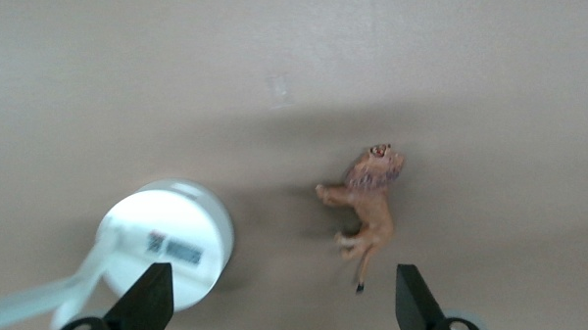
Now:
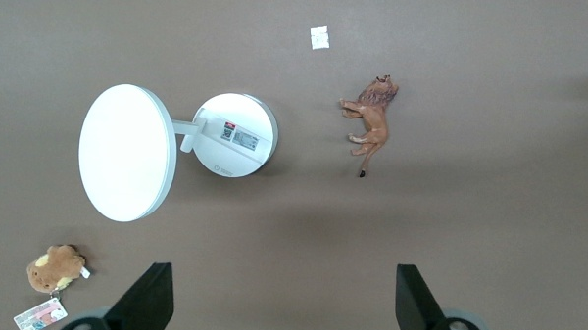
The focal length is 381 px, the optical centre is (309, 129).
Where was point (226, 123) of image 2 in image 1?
[152, 233]
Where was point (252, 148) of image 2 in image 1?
[194, 264]
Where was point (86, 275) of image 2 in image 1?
out of view
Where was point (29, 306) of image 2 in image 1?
out of view
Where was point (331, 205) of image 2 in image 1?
[319, 324]
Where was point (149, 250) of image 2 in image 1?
out of view
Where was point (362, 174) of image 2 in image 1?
[359, 288]
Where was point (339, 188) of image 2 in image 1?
[328, 301]
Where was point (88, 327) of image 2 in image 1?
on the gripper
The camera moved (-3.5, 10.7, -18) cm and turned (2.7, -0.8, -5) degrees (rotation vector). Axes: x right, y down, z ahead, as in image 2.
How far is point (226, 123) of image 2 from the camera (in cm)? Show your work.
In image 1: (152, 233)
Lens distortion: small
With the camera's turn undone = (152, 233) rotated by (-2.7, 0.8, 5) degrees = (147, 238)
Disparity in y = 238 - 123 = 115 px
Pixels from centre = 238 - 129 = 109 px
Depth = (focal length * move down - pixels from centre * move ahead) / disparity = (381 * 10.7 - 109 * (-18)) / 115 = (4076.7 - (-1962)) / 115 = 6038.7 / 115 = 52.5 cm
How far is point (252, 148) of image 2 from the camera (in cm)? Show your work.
In image 1: (194, 264)
Lens distortion: small
With the camera's turn undone = (194, 264) rotated by (-2.7, 0.8, 5) degrees = (186, 273)
Disparity in y = 273 - 148 = 125 px
Pixels from centre = 273 - 129 = 144 px
Depth = (focal length * move down - pixels from centre * move ahead) / disparity = (381 * 10.7 - 144 * (-18)) / 125 = (4076.7 - (-2592)) / 125 = 6668.7 / 125 = 53.3 cm
